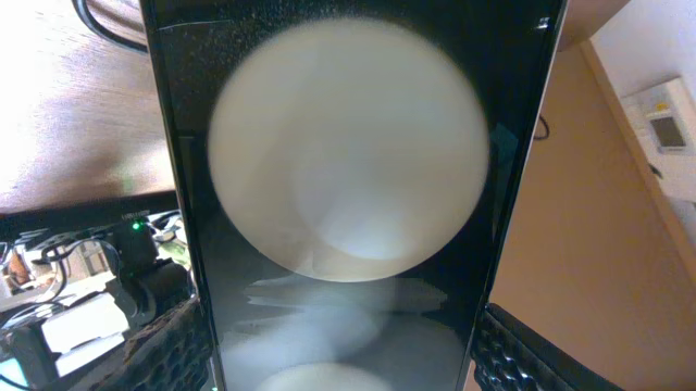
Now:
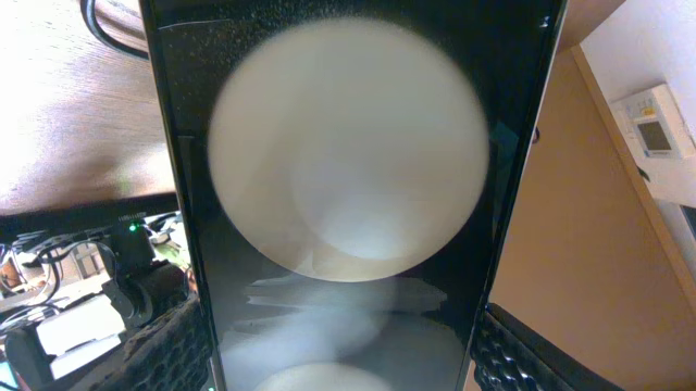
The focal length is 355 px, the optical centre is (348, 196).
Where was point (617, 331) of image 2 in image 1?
[627, 332]
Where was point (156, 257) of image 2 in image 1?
[159, 256]
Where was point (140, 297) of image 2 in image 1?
[144, 295]
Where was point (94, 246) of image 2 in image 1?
[98, 243]
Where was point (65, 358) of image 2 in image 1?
[70, 356]
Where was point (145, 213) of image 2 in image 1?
[148, 211]
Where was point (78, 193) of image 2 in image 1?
[81, 191]
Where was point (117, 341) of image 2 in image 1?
[121, 339]
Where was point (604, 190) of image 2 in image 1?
[614, 188]
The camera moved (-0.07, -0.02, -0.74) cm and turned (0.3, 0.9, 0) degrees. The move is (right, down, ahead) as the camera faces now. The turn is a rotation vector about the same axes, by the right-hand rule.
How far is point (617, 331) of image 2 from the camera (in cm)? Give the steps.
Same point in image 1: (627, 332)
Lens distortion: small
Without the rotation = (627, 332) rotated by (-0.3, -0.9, 0) degrees = (619, 332)
Shift in x = 619 − 617 = 2 px, too small to triangulate
Estimated depth ≈ 76.4 cm
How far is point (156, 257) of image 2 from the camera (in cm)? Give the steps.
Same point in image 1: (159, 256)
Lens distortion: small
Without the rotation = (159, 256) rotated by (-0.3, -0.9, 0) degrees = (152, 258)
Shift in x = 152 − 156 = -4 px, too small to triangulate
Estimated depth ≈ 50.4 cm
